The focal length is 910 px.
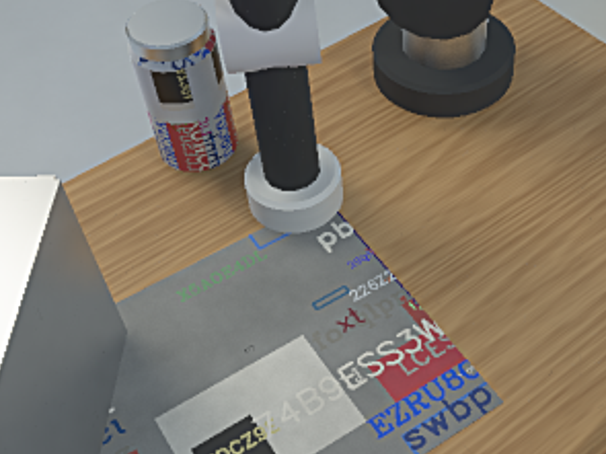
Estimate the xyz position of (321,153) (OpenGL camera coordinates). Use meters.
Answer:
(0.015, 0.058, -0.723)

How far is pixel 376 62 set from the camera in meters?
0.794

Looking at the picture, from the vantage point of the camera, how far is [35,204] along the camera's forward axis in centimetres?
54.2

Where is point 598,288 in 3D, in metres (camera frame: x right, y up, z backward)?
(0.218, -0.045, -0.656)

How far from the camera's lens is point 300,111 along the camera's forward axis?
0.646m

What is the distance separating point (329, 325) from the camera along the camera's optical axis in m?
0.659

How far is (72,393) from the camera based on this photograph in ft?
1.864

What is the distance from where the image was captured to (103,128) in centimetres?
174.6

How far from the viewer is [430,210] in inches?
28.38

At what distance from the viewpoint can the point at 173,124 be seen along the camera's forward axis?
2.382ft

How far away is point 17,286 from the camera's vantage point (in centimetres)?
50.4
